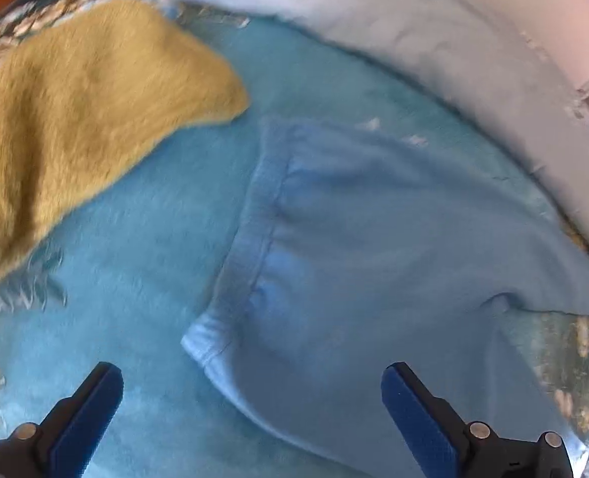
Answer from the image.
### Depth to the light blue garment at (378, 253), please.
~26.2 cm

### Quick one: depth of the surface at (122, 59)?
~18.5 cm

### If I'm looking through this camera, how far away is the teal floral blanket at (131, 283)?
~20.0 cm

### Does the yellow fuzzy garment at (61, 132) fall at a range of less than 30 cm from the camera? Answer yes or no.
yes

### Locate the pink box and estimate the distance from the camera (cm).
no pink box visible

